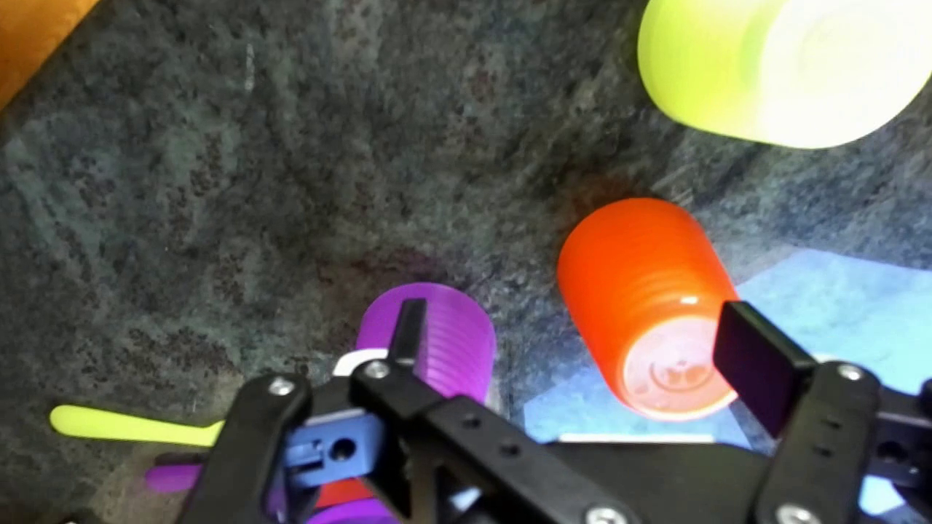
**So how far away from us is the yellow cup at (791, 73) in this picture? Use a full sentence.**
From the lens, the yellow cup at (791, 73) is about 15.2 cm away.

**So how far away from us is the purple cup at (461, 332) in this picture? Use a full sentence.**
From the lens, the purple cup at (461, 332) is about 25.5 cm away.

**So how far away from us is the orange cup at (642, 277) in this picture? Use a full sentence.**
From the lens, the orange cup at (642, 277) is about 20.3 cm away.

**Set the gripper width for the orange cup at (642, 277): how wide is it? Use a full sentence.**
The estimated width of the orange cup at (642, 277) is 6.0 cm.

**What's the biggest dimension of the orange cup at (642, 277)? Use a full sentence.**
In real life, the orange cup at (642, 277) is about 10.0 cm long.

